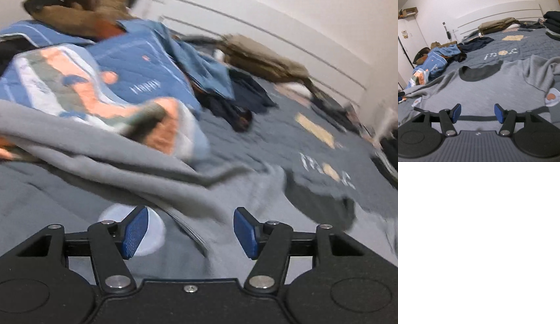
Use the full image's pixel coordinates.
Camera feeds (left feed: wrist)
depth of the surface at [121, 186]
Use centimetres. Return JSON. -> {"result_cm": 26.7}
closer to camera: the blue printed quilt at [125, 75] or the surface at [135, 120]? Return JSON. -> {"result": "surface at [135, 120]"}
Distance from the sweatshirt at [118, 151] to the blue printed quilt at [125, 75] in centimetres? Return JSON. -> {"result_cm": 28.0}
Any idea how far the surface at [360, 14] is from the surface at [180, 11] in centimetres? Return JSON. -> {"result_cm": 148.8}
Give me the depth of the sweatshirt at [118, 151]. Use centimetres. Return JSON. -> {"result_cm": 27.3}
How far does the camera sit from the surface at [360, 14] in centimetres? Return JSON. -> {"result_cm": 141.2}
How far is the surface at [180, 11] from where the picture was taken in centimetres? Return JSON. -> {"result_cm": 158.0}
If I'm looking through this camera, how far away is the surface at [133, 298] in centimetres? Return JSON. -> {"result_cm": 5.5}
